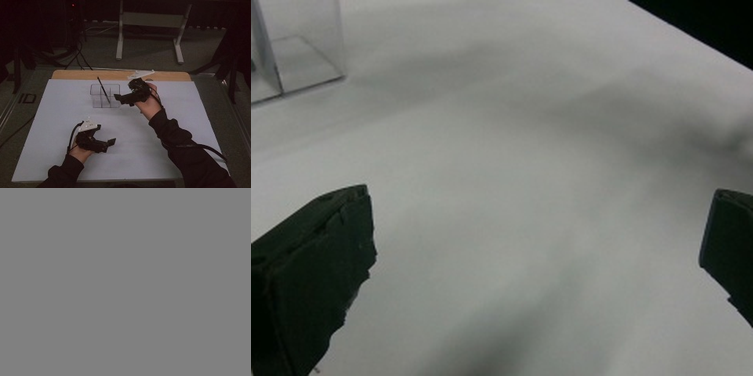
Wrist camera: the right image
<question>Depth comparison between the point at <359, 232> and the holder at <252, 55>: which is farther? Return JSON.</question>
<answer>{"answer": "holder at <252, 55>"}</answer>
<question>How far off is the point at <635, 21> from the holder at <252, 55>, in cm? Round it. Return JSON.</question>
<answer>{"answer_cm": 43}</answer>
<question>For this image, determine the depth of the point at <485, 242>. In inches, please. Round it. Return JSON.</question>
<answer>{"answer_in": 7}</answer>
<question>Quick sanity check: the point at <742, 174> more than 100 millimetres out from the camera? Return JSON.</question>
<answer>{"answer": true}</answer>
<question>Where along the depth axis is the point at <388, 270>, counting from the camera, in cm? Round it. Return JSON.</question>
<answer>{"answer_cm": 15}</answer>
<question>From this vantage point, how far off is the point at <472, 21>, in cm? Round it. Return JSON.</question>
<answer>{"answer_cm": 32}</answer>
